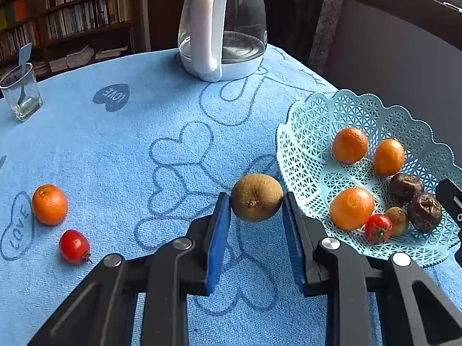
Looking from the camera, should the label 'the red tomato at (75, 246) is on the right of the brown-green round fruit at (257, 197)' be rejected?
=> Yes.
If you numbered the red tomato at (75, 246) and the brown-green round fruit at (257, 197) from right to left, which would get number 1: the red tomato at (75, 246) or the brown-green round fruit at (257, 197)?
=> The brown-green round fruit.
Suppose a leash fixed at the camera lets a toy go as far as the brown-green round fruit at (257, 197) at most. Could the toy get to the small tomato at (378, 228)?
=> No.
